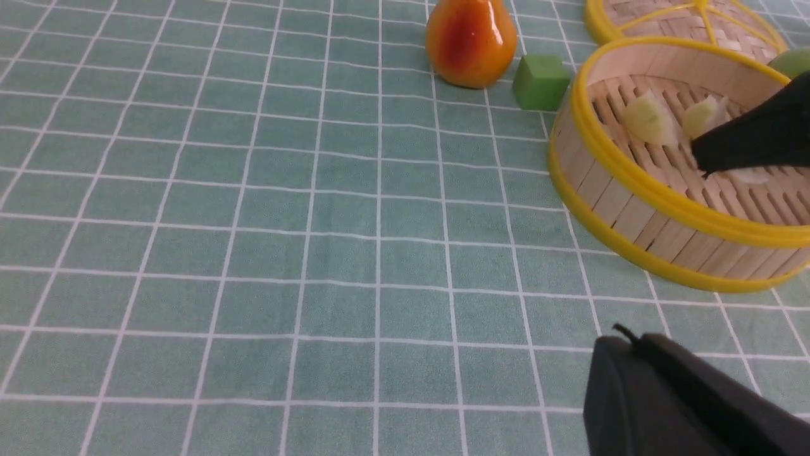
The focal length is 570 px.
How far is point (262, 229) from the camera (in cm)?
38.7
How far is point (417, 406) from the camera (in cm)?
32.3
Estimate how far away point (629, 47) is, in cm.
48.8
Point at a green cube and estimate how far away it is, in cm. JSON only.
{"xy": [541, 81], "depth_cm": 48.8}
